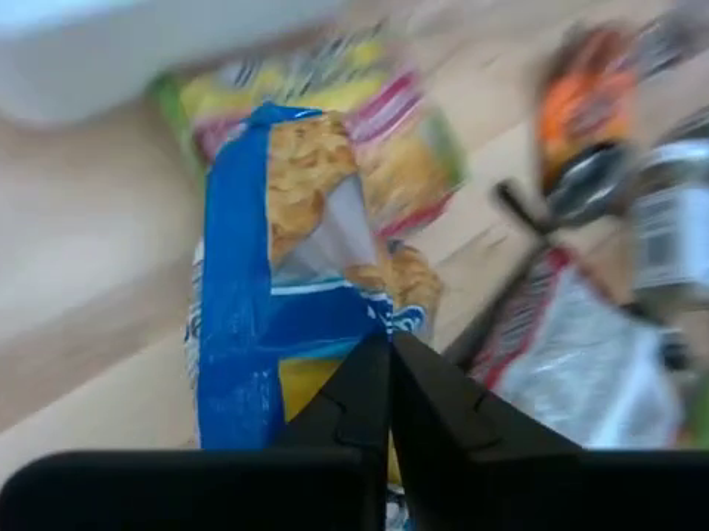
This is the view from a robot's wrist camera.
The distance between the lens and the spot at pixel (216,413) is 0.10 m.
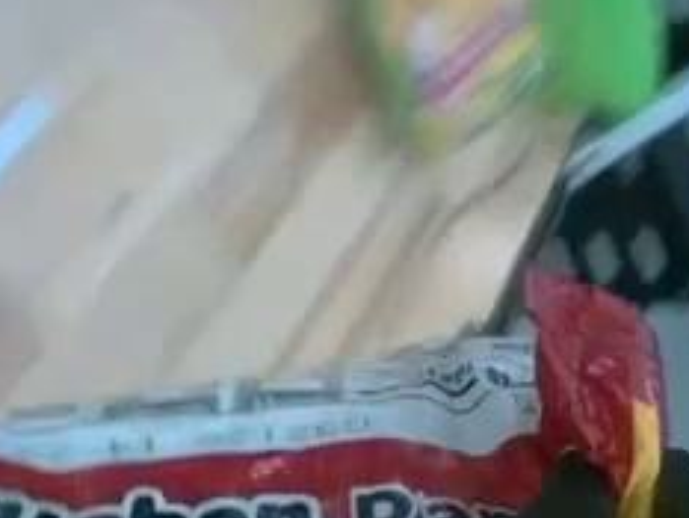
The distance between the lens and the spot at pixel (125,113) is 0.36 m.
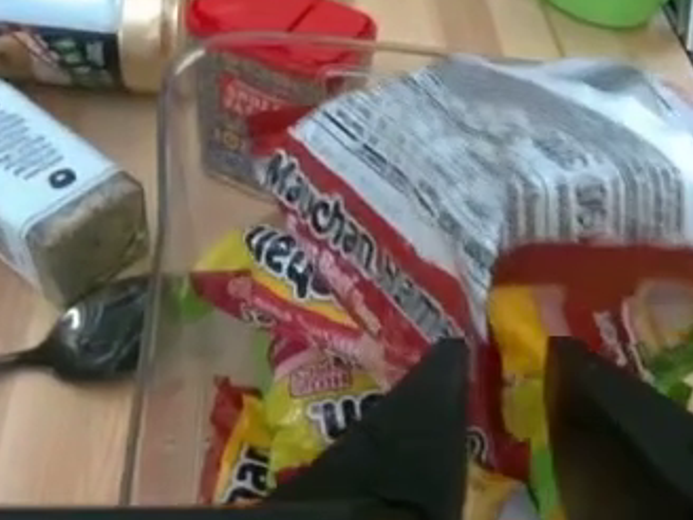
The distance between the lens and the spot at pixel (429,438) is 0.07 m.
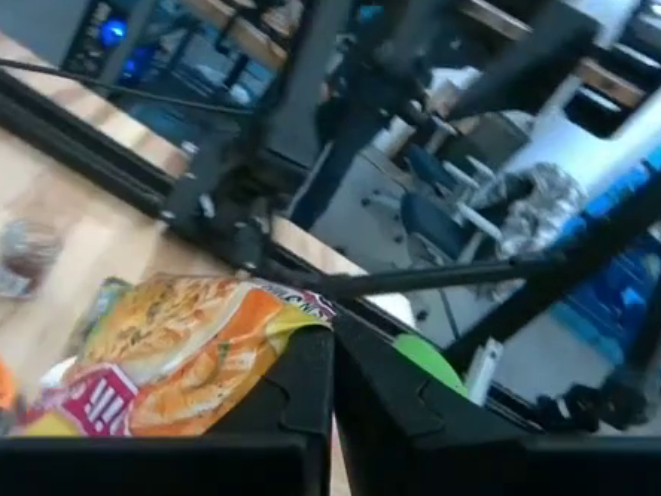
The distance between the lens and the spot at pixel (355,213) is 3.48 m.
